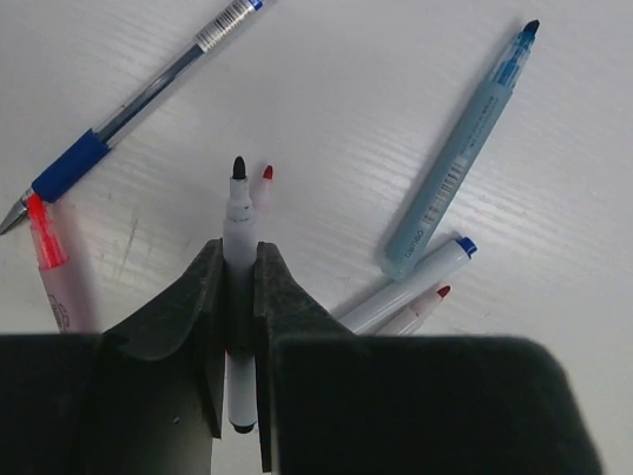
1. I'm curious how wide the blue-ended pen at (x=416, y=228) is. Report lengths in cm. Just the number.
1.1
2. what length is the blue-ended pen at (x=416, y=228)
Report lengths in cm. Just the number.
10.6
